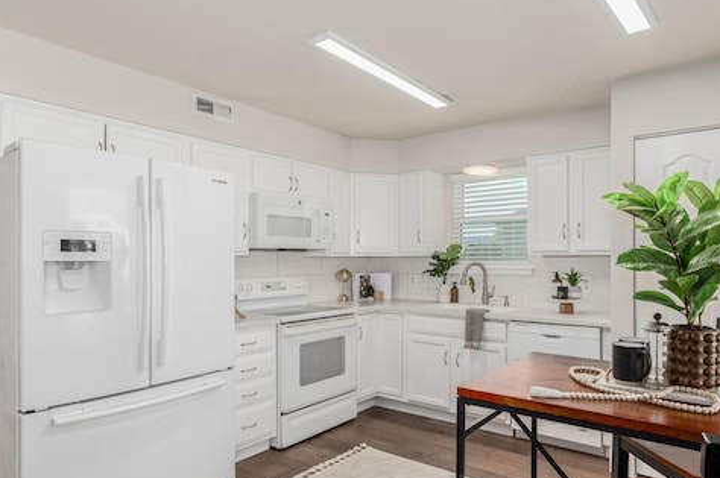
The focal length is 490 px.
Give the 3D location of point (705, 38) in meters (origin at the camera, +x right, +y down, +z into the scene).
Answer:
(1.83, -1.06, 2.39)

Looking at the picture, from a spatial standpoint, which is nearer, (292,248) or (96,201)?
(96,201)

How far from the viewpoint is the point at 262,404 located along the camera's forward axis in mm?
3387

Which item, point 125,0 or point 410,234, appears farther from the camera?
point 410,234

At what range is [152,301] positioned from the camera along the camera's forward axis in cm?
253

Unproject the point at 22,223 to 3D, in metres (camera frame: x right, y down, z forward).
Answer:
(-1.41, -0.06, 2.21)

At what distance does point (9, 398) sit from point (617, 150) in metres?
3.50

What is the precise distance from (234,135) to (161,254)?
1.46 m

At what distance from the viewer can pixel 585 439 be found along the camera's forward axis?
3.18m

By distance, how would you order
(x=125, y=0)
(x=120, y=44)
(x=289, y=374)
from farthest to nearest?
(x=289, y=374) → (x=120, y=44) → (x=125, y=0)

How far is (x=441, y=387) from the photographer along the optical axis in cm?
393

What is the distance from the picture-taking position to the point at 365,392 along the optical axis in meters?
4.28

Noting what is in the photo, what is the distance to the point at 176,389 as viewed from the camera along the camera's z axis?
2605 millimetres

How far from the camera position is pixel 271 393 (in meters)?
3.44

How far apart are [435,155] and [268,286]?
1.96 metres

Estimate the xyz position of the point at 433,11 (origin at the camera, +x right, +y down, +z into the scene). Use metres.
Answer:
(0.35, -1.07, 2.27)

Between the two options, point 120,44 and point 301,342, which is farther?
point 301,342

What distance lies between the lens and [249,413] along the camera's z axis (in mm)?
3311

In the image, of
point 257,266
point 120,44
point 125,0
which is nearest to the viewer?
point 125,0

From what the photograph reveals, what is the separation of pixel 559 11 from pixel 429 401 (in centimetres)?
304

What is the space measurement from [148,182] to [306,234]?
170cm

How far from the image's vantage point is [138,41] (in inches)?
108

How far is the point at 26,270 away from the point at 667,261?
8.16 ft
